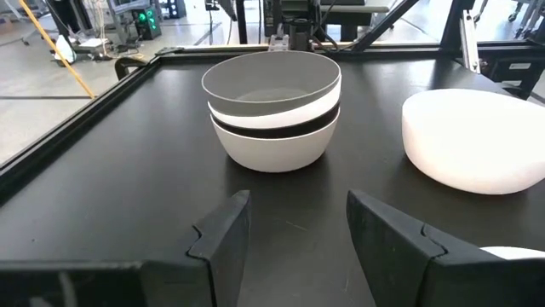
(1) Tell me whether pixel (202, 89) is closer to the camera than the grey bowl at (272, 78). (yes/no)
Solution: No
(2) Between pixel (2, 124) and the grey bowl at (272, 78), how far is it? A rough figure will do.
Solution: 327 cm
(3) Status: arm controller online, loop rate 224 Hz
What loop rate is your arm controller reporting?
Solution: The arm controller is reporting a loop rate of 224 Hz.
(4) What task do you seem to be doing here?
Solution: You seem to be stacking bowls on the black tabletop.
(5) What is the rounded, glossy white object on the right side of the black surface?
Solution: It looks like a white bowl turned upside down.
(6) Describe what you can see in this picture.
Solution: Two dark gripper fingers reach over a black tabletop holding a stack of bowls and rounded white items to the right, with a workshop-like room behind.
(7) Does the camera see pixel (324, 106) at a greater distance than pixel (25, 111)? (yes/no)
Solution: No
